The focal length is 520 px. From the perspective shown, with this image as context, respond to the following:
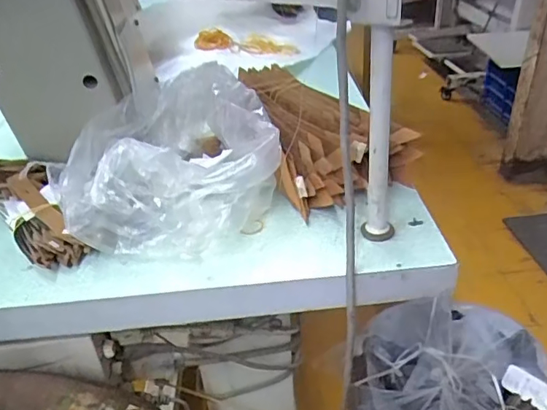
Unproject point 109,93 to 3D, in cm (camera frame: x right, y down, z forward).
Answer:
(-16.4, -11.1, 52.2)

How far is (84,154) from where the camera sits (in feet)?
1.539

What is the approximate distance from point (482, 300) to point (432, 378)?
60.2cm

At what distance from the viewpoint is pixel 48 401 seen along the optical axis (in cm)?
41.7

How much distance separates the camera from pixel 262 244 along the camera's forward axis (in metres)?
0.479

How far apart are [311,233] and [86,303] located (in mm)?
203

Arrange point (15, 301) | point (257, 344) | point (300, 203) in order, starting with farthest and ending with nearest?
point (257, 344)
point (300, 203)
point (15, 301)

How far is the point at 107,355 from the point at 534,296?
1.304 m

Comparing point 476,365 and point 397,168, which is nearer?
point 397,168

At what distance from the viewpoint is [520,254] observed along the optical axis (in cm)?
161.2

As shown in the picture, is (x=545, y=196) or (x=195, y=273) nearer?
(x=195, y=273)

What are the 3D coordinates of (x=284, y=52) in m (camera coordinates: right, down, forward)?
(0.019, -0.262, 0.903)

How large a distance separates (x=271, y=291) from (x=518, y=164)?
73.23 inches

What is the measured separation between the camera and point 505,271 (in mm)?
1556

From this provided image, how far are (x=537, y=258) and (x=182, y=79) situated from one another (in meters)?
1.405

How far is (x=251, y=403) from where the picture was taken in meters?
0.695

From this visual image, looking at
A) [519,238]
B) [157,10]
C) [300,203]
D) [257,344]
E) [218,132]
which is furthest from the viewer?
[519,238]

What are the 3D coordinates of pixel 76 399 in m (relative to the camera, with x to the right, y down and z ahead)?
(-0.160, 0.158, 0.426)

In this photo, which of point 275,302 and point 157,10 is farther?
point 157,10

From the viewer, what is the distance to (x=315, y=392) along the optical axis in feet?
3.498

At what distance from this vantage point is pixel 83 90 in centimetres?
51.4

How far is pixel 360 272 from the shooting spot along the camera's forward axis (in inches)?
17.07

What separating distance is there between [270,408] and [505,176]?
1638 millimetres
